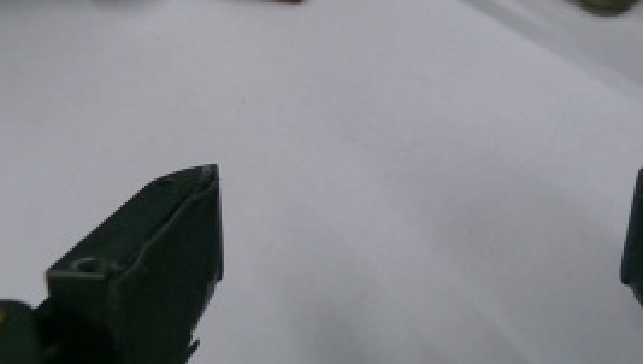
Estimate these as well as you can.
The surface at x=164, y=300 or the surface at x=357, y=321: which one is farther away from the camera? The surface at x=357, y=321
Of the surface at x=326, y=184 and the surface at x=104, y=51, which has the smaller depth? The surface at x=326, y=184
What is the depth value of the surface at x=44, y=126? 8.7 inches
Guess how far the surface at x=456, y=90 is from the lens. 7.4 inches
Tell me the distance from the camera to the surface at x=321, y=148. 7.2 inches
